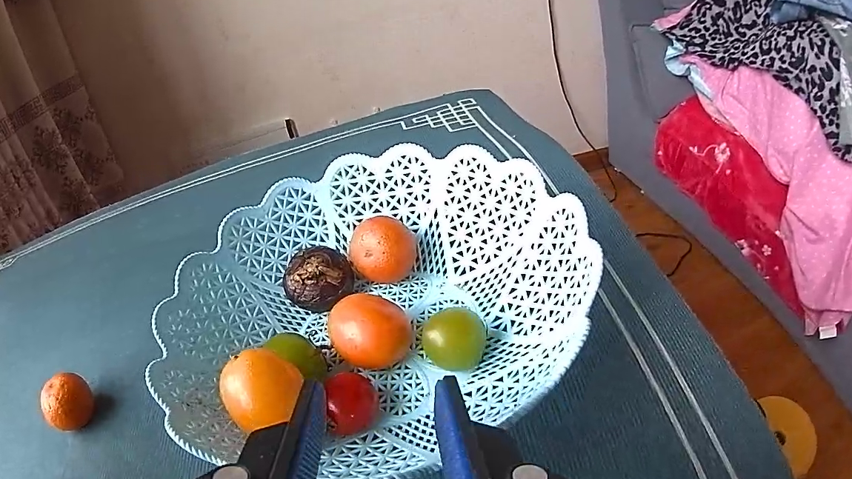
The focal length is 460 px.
### For grasp planning: is the width of the orange at [369, 329] less than 2 cm? Reply YES or NO.
NO

### In the photo, is the pale blue lattice basket at [509, 252] right or left of the dark wrinkled fruit at [319, 275]?
right

### What camera-frame translation would place the dark wrinkled fruit at [319, 275] exactly where the orange at [369, 329] is (left/right, up/down, forward/back)? Roughly is fine.
3 cm right, 2 cm down, 5 cm back

### With the smaller green fruit at [315, 366] as the fixed target, is the pale blue lattice basket at [509, 252] moved down or up in the image?
down

### To get the smaller green fruit at [315, 366] over to the pale blue lattice basket at [509, 252], would it have to go right or left in the image?
right

